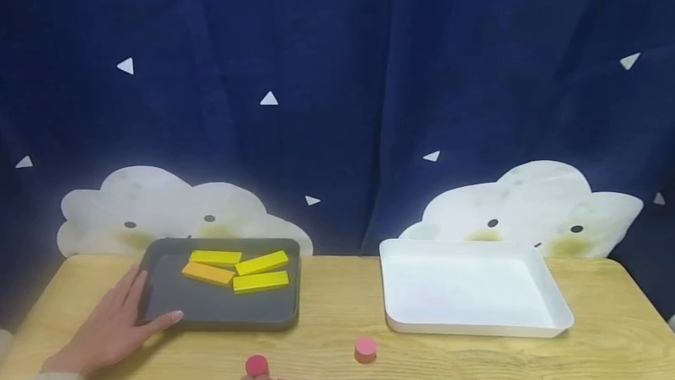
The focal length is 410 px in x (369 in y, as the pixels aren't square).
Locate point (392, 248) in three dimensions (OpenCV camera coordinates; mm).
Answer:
(94, 111, 713)

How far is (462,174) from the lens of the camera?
65.6 centimetres

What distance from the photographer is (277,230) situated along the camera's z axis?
2.335 ft

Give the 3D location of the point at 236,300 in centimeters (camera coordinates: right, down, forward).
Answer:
(-16.2, 19.7, 64.8)

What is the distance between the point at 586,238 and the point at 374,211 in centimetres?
36.7

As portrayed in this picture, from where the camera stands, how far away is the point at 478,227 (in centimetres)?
71.3

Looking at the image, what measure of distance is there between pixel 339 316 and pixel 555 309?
32.3 centimetres

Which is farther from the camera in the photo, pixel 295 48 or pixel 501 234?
pixel 501 234

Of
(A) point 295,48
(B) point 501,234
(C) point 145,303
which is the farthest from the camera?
(B) point 501,234

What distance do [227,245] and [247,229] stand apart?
0.061 metres

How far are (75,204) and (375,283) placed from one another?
51.6 cm

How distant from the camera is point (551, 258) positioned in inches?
29.93

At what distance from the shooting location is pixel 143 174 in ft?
1.969

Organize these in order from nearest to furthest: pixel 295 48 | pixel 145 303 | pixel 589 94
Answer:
pixel 295 48, pixel 589 94, pixel 145 303

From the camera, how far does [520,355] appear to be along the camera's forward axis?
0.597 m

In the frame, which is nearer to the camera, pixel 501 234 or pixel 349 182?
pixel 349 182

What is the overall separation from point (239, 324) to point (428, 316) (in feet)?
0.942

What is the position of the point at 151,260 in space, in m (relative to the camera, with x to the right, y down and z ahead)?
(-0.330, 0.138, 0.713)

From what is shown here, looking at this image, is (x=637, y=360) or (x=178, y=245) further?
(x=178, y=245)

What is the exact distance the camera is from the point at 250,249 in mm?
743

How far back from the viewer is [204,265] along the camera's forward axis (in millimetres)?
689

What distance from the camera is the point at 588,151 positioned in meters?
0.625

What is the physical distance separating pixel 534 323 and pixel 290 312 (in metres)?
0.363
